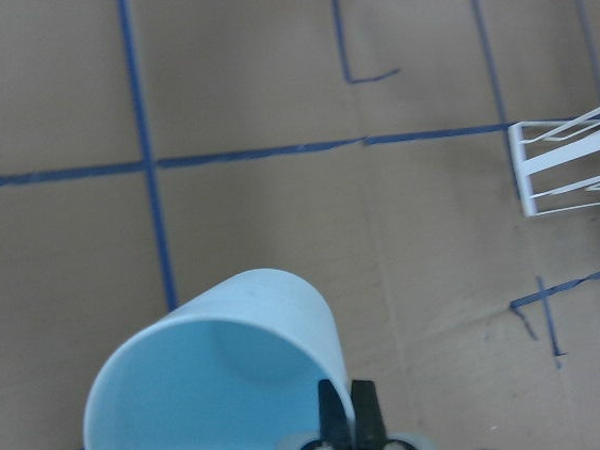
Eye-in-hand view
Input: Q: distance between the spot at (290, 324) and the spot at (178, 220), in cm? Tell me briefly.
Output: Measured in 3D, the distance from the spot at (290, 324) to the spot at (178, 220) is 34.3 centimetres.
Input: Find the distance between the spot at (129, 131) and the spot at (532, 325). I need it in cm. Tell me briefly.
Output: The distance of the spot at (129, 131) from the spot at (532, 325) is about 52.3 centimetres.
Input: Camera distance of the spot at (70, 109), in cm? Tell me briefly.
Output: The spot at (70, 109) is at a depth of 45.3 centimetres.
